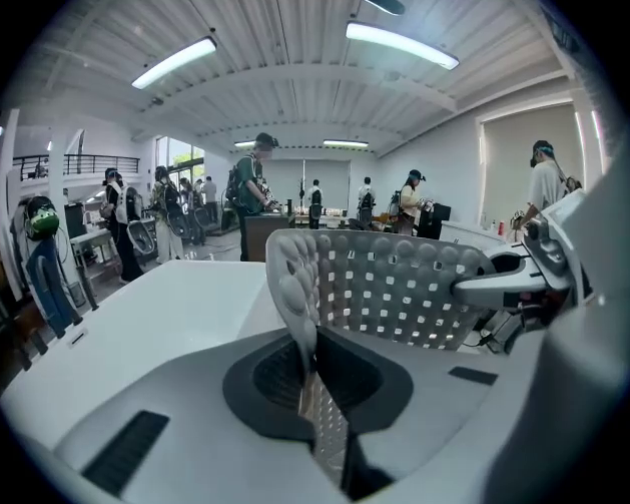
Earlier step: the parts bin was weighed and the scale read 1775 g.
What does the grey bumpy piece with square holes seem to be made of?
Soft rubber or plastic
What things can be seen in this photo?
A gripper with a grey perforated finger, a white surface, several people wearing headgear, tables, a railing and ceiling lights are in view.
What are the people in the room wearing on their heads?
Caps or headgear
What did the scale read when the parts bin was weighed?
The scale read 1775 g.
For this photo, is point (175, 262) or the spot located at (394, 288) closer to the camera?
spot located at (394, 288)
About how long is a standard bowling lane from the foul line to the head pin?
About 18 metres (60 feet)
